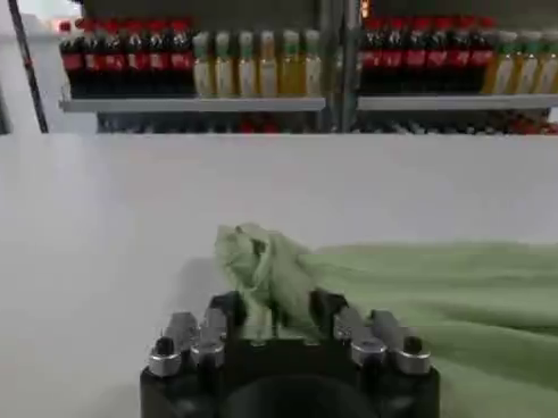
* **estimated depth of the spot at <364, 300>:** 227 mm
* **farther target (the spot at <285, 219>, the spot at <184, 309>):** The spot at <285, 219>
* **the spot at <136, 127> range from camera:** 1414 mm
